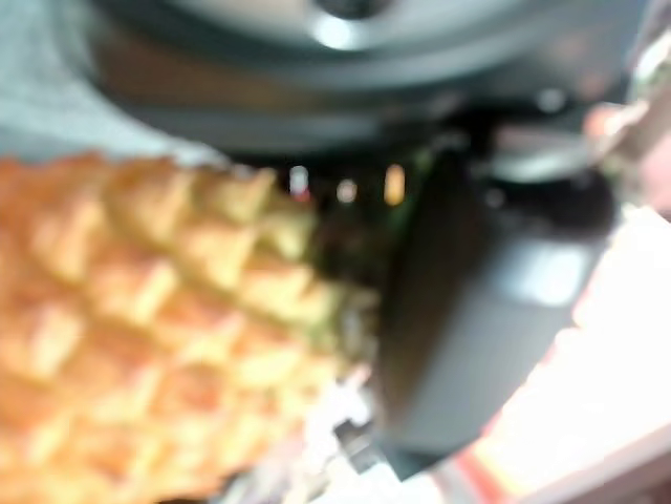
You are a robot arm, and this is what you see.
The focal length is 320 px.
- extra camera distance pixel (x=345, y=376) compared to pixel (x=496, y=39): 0.033 m.
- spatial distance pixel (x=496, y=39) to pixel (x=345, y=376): 0.070 m.
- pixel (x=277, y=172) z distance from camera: 0.067 m.
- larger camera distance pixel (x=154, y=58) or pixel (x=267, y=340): Pixel (x=267, y=340).
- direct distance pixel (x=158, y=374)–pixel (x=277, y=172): 0.044 m.
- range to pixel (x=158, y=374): 0.055 m.
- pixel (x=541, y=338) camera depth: 0.050 m.
